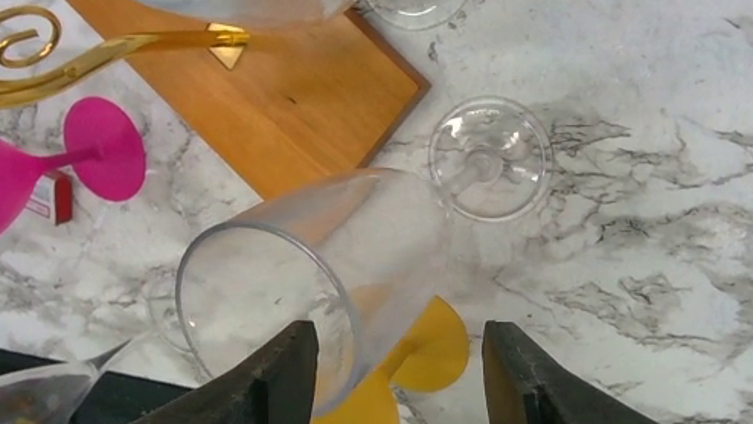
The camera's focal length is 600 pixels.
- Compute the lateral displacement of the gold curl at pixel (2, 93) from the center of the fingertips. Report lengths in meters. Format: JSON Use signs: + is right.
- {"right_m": -0.164}
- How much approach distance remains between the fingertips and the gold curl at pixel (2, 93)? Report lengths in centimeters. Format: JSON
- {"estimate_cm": 12.6}
